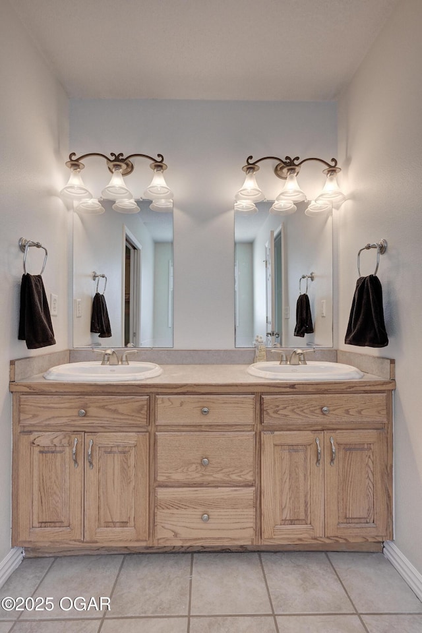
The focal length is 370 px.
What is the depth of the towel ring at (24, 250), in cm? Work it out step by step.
Edge pixels: (25, 238), (25, 274)
True size ≈ 16.8 cm
Size in pixels = 274 − 238 = 36 px
Distance from the camera = focal length × true size ÷ size in pixels = 370 × 16.8 ÷ 36 = 172.7 cm
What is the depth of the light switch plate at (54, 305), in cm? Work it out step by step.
Edge pixels: (54, 294), (53, 316)
True size ≈ 12.6 cm
Size in pixels = √((54 − 53)² + (316 − 294)²) = 22 px
Distance from the camera = focal length × true size ÷ size in pixels = 370 × 12.6 ÷ 22 = 211.9 cm
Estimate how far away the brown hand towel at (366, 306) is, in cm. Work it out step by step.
Edge pixels: (367, 275), (367, 347)
True size ≈ 33.9 cm
Size in pixels = 347 − 275 = 72 px
Distance from the camera = focal length × true size ÷ size in pixels = 370 × 33.9 ÷ 72 = 174.2 cm
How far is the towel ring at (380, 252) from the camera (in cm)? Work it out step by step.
Edge pixels: (384, 239), (358, 277)
True size ≈ 22.0 cm
Size in pixels = √((384 − 358)² + (277 − 239)²) = 46 px
Distance from the camera = focal length × true size ÷ size in pixels = 370 × 22.0 ÷ 46 = 177.0 cm
